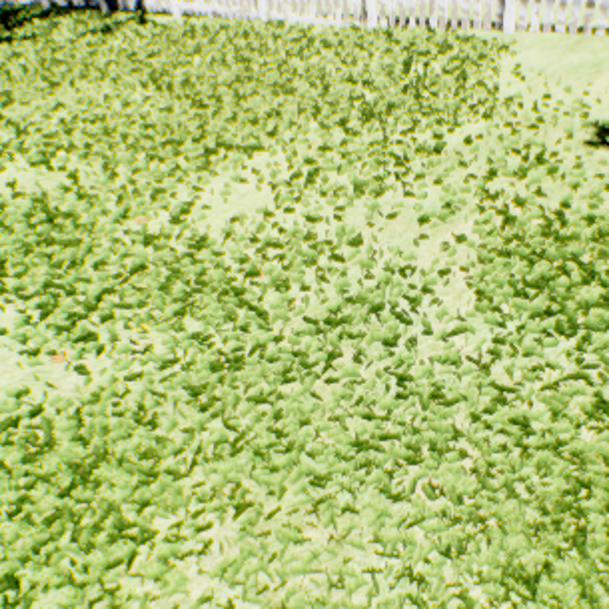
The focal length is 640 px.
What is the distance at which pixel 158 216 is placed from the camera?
20.7ft

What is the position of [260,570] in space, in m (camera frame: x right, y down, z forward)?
(-0.20, 1.31, 3.13)

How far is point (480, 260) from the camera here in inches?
192

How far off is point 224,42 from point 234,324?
843 centimetres

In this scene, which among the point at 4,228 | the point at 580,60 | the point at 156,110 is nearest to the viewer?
the point at 4,228

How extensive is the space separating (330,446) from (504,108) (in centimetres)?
527

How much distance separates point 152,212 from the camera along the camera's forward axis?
639 cm

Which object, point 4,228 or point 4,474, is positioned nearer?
point 4,474

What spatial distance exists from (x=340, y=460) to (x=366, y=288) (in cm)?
160

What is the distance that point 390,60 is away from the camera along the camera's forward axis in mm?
9446

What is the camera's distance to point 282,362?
4.38m

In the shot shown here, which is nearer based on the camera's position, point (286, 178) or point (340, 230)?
point (340, 230)

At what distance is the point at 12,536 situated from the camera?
3524 mm

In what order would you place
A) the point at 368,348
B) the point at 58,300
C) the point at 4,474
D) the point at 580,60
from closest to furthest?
the point at 4,474
the point at 368,348
the point at 58,300
the point at 580,60

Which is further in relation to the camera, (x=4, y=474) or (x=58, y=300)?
(x=58, y=300)

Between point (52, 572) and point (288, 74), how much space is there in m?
7.69

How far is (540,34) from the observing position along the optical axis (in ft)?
30.8

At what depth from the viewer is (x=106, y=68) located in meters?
11.4

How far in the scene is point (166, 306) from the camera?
508 cm

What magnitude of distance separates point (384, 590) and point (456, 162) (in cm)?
454

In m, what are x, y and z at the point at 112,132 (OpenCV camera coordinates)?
(-2.28, -2.08, 8.41)

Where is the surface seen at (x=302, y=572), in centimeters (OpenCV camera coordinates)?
(0, 132, 310)

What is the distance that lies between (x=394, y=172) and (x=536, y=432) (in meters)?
3.39
